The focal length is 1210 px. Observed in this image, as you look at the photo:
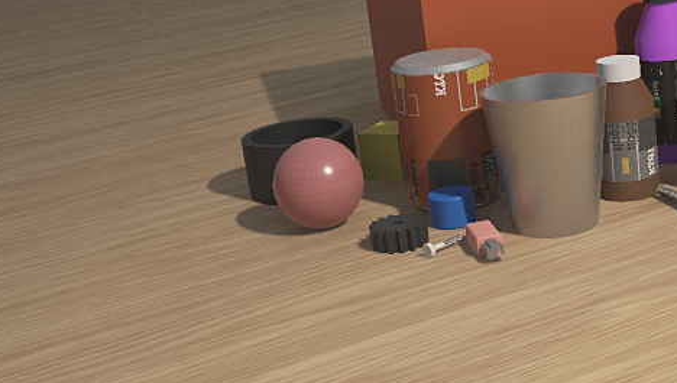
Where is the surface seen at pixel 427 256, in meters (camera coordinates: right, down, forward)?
(0.059, 0.043, 0.802)

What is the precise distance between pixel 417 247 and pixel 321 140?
0.11 meters

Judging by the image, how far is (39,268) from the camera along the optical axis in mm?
902

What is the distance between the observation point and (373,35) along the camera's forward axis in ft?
3.96

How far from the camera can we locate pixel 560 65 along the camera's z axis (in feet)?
3.12

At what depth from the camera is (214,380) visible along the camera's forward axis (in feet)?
2.19

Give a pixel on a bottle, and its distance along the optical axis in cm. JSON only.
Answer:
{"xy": [628, 133], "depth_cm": 83.8}

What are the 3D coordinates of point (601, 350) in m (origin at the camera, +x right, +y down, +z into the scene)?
(0.138, 0.084, 0.630)

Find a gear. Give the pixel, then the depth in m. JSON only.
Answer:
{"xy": [399, 233], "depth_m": 0.813}

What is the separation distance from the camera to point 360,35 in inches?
67.08

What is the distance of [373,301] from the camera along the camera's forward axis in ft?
2.44

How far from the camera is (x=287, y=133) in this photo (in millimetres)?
1030

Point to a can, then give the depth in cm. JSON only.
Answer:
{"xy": [444, 123], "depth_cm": 86.1}

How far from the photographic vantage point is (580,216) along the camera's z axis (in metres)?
0.80
